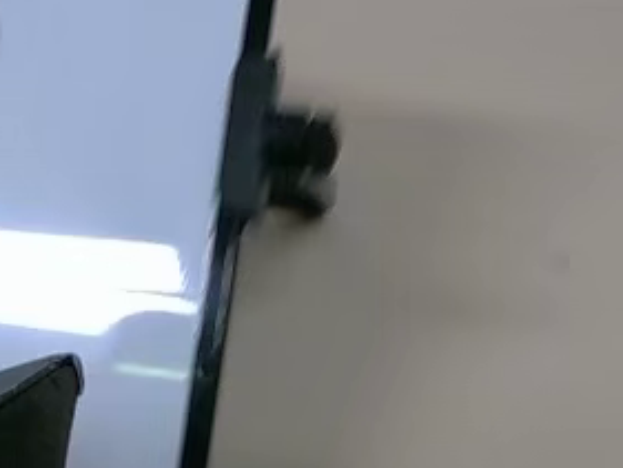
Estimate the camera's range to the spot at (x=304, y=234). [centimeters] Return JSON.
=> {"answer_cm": 27.1}
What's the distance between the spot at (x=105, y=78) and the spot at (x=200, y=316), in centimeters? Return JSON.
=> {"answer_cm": 5.5}
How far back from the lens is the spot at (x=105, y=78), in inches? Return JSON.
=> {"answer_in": 7.3}
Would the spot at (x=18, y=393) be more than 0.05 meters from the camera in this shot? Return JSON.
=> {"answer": true}
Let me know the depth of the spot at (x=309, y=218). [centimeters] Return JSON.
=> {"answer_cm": 27.7}
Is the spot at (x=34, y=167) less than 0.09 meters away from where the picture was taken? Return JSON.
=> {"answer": false}
